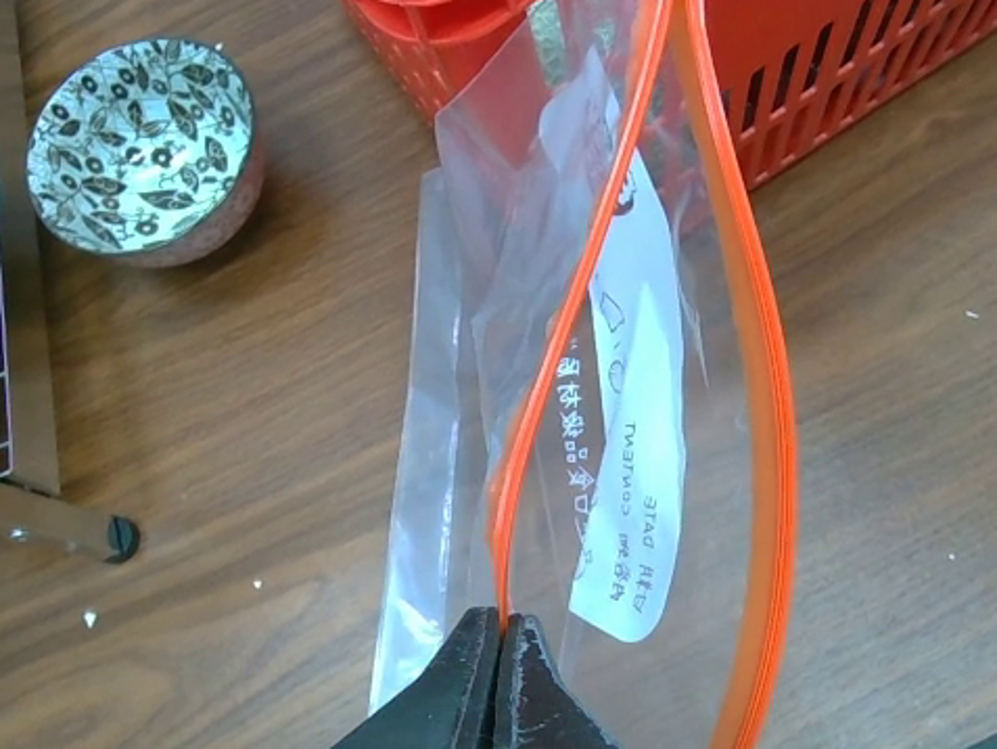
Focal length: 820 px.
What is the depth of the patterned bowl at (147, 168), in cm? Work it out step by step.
Actual span ~ 10.9 cm
Edge pixels: (27, 175), (255, 136)
Span in the image = sqrt((255 - 27)**2 + (175 - 136)**2) = 231 px
Distance = focal length * actual span / span in the image = 820 * 10.9 / 231 = 38.7 cm
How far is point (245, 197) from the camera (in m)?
0.387
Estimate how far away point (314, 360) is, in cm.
40.6
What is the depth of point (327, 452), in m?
0.394
